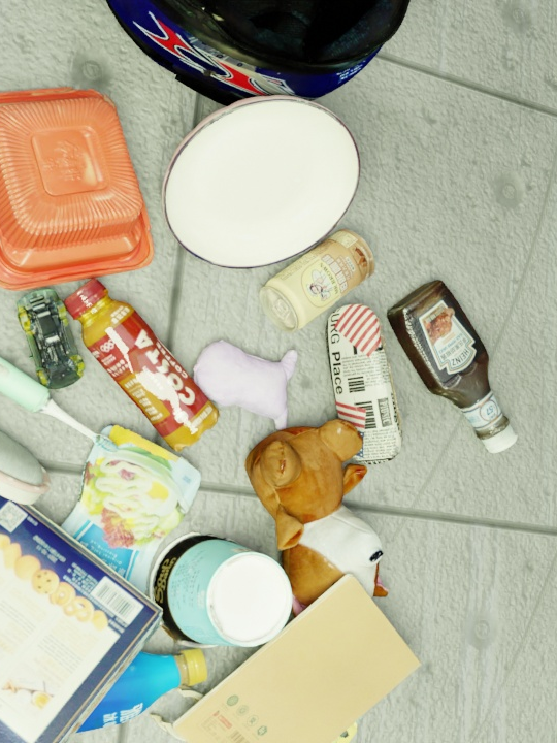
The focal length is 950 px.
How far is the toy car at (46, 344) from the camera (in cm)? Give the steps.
Edge pixels: (34, 290), (66, 387)
True size ≈ 9.3 cm
Size in pixels = √((66 - 34)² + (387 - 290)²) = 102 px
Depth = focal length × true size / size in pixels = 950 × 9.3 / 102 = 86.6 cm
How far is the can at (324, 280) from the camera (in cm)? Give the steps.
Edge pixels: (268, 315), (368, 244)
True size ≈ 12.4 cm
Size in pixels = √((368 - 268)² + (315 - 244)²) = 123 px
Depth = focal length × true size / size in pixels = 950 × 12.4 / 123 = 95.8 cm
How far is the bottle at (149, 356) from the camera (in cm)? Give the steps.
Edge pixels: (77, 289), (199, 437)
True size ≈ 17.8 cm
Size in pixels = √((199 - 77)² + (437 - 289)²) = 192 px
Depth = focal length × true size / size in pixels = 950 × 17.8 / 192 = 88.1 cm
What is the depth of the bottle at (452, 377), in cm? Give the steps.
Edge pixels: (411, 291), (506, 450)
True size ≈ 20.0 cm
Size in pixels = √((506 - 411)² + (450 - 291)²) = 185 px
Depth = focal length × true size / size in pixels = 950 × 20.0 / 185 = 102.7 cm
